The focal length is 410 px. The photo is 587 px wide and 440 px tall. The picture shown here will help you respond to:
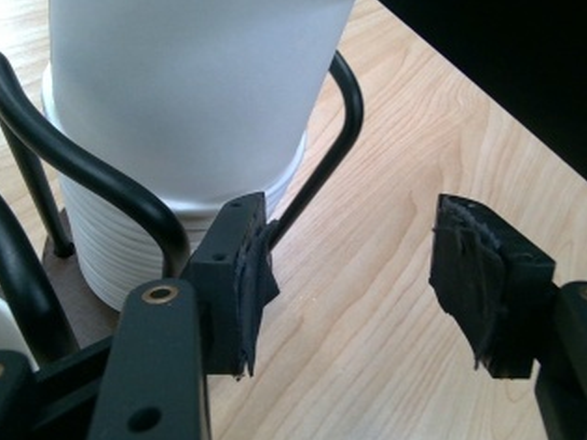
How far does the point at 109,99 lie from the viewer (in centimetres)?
8.5

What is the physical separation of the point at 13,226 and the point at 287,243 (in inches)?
6.97

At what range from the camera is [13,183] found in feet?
0.681

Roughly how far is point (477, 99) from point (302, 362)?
0.338 metres

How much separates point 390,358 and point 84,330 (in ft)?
0.512

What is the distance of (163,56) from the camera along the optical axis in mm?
76

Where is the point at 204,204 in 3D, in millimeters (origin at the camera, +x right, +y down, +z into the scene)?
(-21, -4, 94)

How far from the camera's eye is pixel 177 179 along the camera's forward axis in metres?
0.100

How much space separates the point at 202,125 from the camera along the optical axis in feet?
0.288

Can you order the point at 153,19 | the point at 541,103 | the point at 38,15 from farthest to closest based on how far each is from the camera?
1. the point at 541,103
2. the point at 38,15
3. the point at 153,19

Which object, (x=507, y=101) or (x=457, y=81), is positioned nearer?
(x=457, y=81)

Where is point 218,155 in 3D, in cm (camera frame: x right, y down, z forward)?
(-1.7, -1.5, 9.6)

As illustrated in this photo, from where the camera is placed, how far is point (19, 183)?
0.209 m

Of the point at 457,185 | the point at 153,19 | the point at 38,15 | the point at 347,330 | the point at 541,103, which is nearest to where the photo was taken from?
the point at 153,19

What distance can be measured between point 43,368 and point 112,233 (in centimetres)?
5.0

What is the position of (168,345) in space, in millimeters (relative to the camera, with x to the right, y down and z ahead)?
(-18, 18, 58)

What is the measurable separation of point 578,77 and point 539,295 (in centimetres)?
53.6

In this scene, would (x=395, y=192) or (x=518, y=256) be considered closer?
(x=518, y=256)

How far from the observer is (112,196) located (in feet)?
0.254

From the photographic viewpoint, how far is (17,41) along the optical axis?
0.822 ft

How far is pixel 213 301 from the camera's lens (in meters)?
0.072

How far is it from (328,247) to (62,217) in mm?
144

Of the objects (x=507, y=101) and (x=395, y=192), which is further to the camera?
(x=507, y=101)
